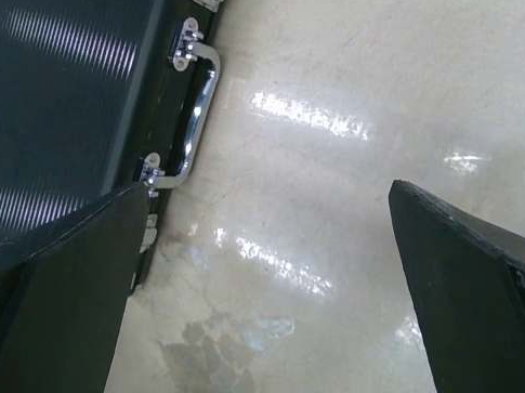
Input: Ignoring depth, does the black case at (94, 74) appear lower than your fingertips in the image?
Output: No.
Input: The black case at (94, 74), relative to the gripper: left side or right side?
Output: left
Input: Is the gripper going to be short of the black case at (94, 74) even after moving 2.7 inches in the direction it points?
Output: Yes.
